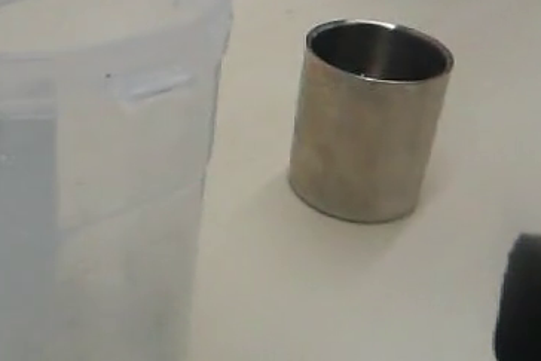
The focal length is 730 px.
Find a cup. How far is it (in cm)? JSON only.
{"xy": [364, 162], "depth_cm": 34.0}
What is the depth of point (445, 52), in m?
0.347
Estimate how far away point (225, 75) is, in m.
0.479
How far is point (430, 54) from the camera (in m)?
0.359
